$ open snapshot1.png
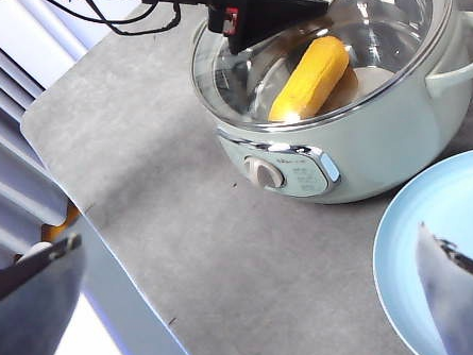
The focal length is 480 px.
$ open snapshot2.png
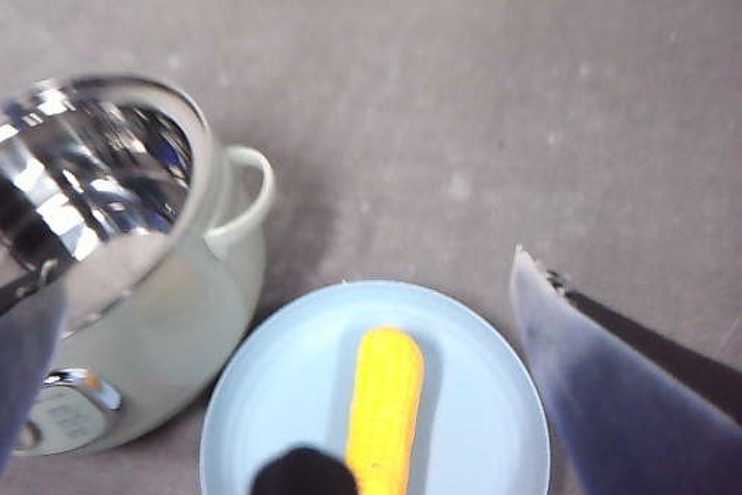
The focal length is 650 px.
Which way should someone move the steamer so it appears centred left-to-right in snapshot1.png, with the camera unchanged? Left.
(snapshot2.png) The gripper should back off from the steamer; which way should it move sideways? Right.
